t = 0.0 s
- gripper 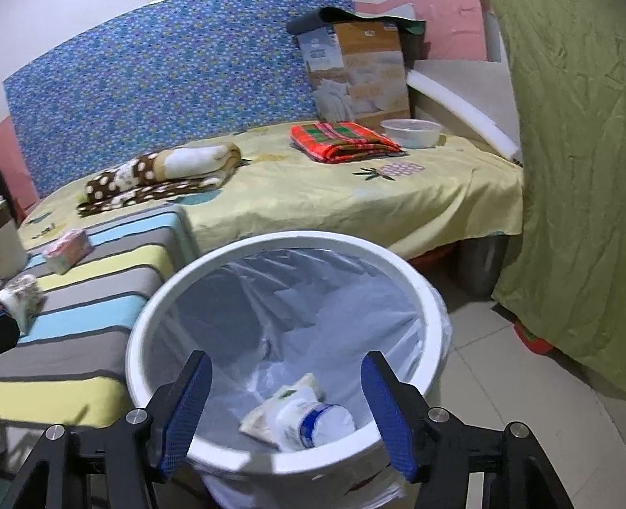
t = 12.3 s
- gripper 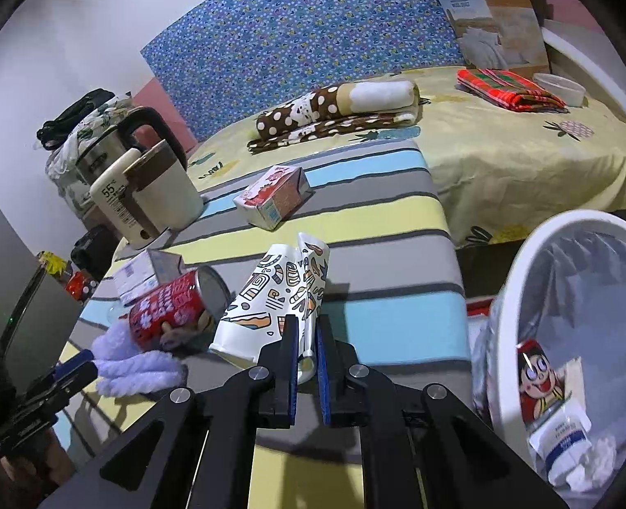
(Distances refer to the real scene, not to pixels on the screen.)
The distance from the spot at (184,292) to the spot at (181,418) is 13.3 cm.
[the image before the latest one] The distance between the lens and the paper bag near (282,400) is 27.1 cm.
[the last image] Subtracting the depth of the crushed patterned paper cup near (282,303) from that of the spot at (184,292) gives 4.2 cm.
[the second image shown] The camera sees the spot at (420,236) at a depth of 18.4 cm.
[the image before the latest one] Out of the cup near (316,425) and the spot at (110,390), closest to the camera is the spot at (110,390).
